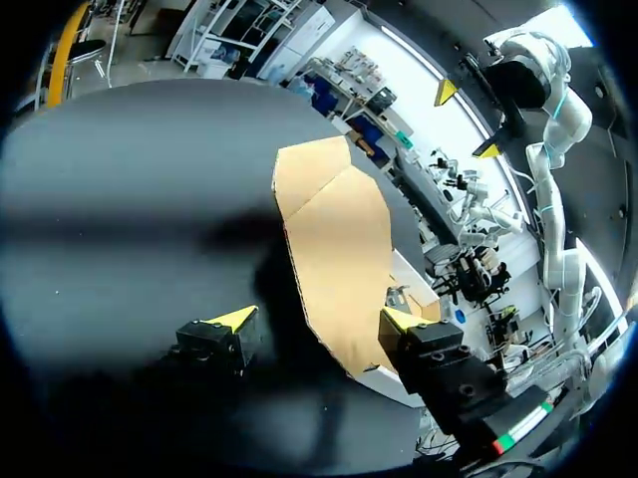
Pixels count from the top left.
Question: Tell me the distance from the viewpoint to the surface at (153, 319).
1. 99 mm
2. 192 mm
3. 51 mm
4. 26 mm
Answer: 1

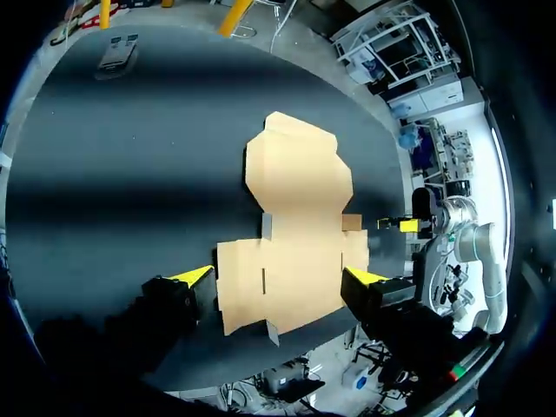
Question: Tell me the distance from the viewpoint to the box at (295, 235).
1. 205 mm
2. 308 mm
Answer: 2

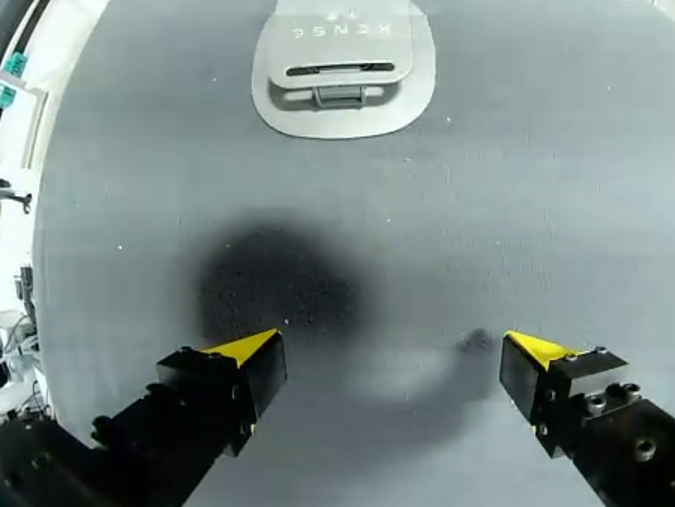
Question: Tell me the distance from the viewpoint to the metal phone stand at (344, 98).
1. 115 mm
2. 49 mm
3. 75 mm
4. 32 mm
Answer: 1

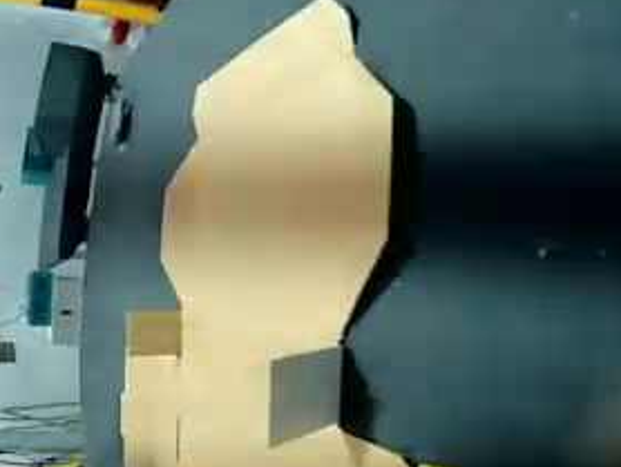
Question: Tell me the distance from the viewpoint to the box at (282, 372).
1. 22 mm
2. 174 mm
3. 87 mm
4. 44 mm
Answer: 2

